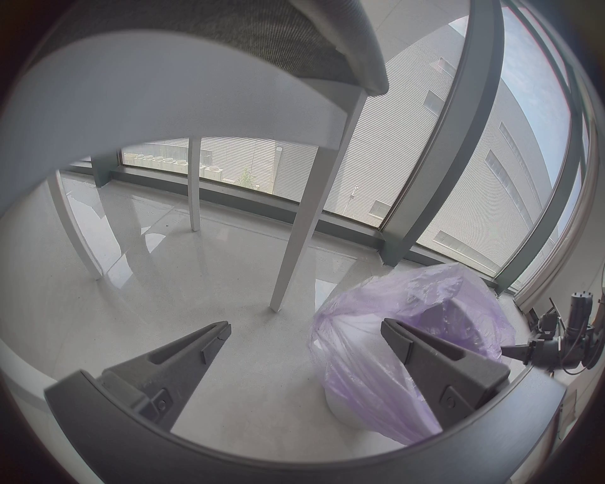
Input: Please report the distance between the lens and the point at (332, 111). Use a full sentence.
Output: From the viewpoint of this photo, the point at (332, 111) is 10.7 cm away.
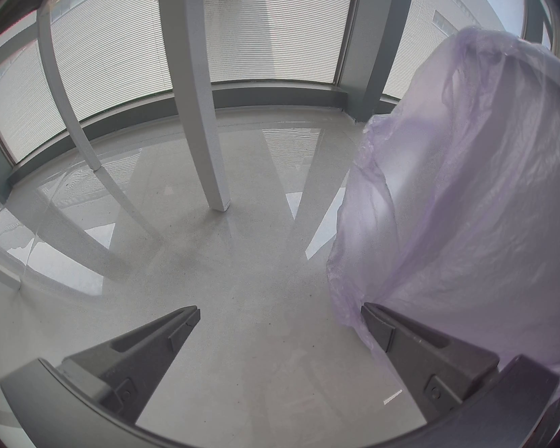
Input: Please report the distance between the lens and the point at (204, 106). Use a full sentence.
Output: From the viewpoint of this photo, the point at (204, 106) is 12.3 cm away.
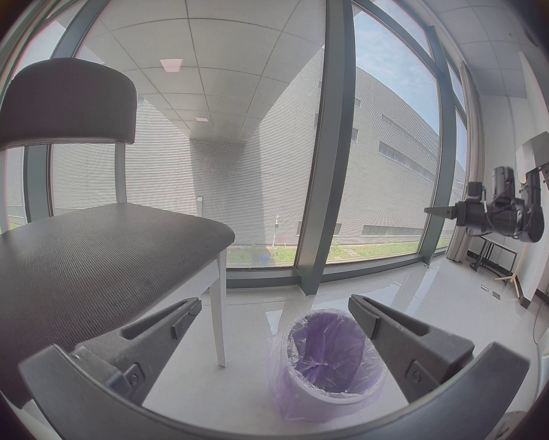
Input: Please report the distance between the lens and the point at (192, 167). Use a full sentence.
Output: From the viewpoint of this photo, the point at (192, 167) is 59.2 cm away.
